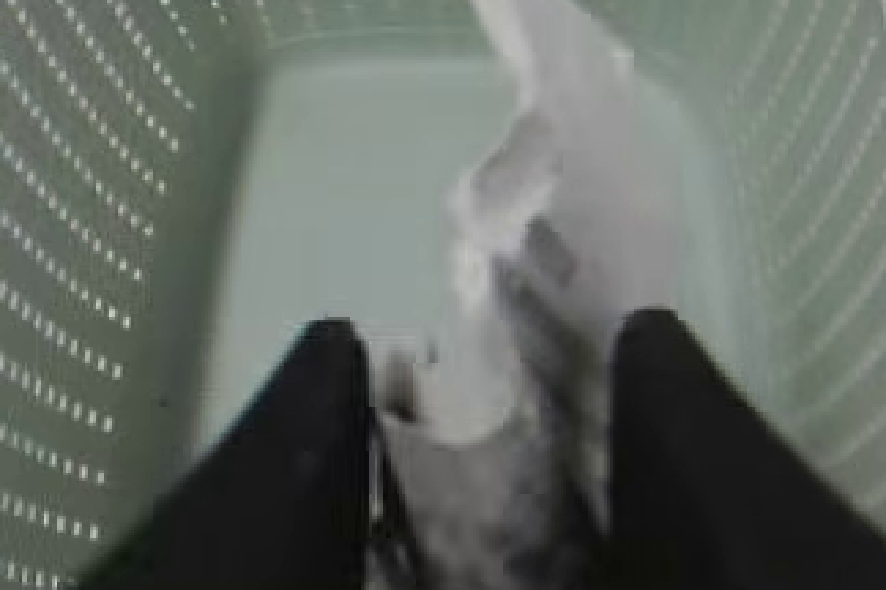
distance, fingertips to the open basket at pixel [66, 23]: 6 inches
